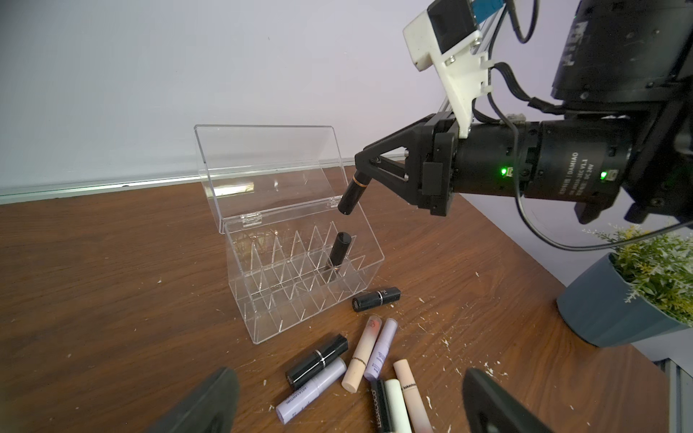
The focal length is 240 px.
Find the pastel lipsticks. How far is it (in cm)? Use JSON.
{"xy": [364, 354], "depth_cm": 29.3}
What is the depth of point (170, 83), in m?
0.346
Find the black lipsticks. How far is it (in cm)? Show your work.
Pixel: (317, 361)
Edge pixels: (289, 383), (345, 337)
Span in pixels = √((345 − 289)² + (383 − 337)²) = 72 px
Real span ≈ 7.7 cm
Distance from the camera = focal length × real span / span in pixels = 240 × 7.7 / 72 = 25.7 cm
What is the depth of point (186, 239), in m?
0.342
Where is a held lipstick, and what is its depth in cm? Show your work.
Pixel: (351, 196)
Edge pixels: (341, 213), (364, 174)
Span in pixels = √((364 − 341)² + (213 − 174)²) = 45 px
Real span ≈ 5.5 cm
Distance from the camera = focal length × real span / span in pixels = 240 × 5.5 / 45 = 29.3 cm
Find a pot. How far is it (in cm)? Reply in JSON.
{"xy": [607, 299], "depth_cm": 40.4}
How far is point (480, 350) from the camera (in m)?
0.367
